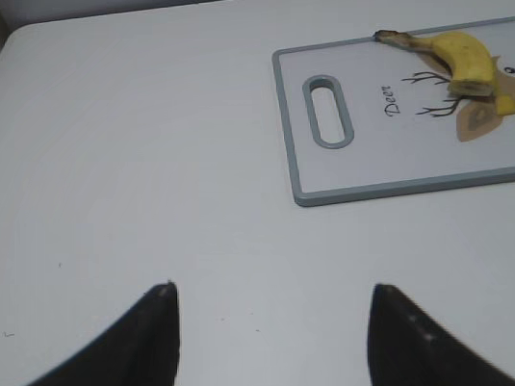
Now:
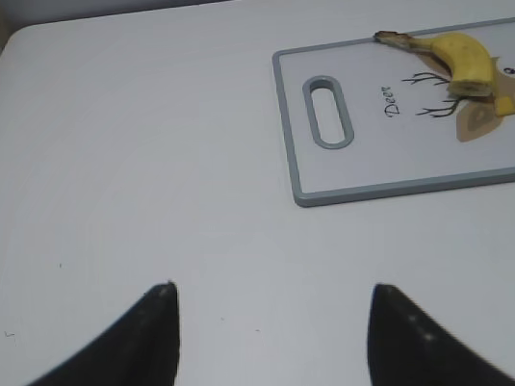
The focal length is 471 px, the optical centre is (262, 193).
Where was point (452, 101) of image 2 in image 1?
[453, 101]
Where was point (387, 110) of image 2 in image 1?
[387, 109]
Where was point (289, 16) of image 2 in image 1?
[289, 15]
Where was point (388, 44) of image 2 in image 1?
[388, 44]
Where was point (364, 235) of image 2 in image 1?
[364, 235]
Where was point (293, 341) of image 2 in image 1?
[292, 341]
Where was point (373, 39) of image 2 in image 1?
[373, 39]
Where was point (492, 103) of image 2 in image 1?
[492, 102]
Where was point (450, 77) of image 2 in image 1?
[451, 76]
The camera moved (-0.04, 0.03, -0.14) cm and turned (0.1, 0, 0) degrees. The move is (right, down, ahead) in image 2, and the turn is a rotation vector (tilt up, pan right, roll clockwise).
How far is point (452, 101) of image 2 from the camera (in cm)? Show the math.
Same point in image 1: (453, 101)
Lens distortion: small
Corrected for the turn = (453, 101) rotated by (-0.1, 0, 0) degrees = (453, 102)
Parallax in x = 453 − 452 = 1 px, too small to triangulate
Depth ≈ 48.2 cm
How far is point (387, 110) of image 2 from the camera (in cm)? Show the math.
Same point in image 1: (387, 109)
Lens distortion: small
Corrected for the turn = (387, 109) rotated by (-0.1, 0, 0) degrees = (387, 110)
Parallax in x = 387 − 387 = 0 px, too small to triangulate
Depth ≈ 48.7 cm
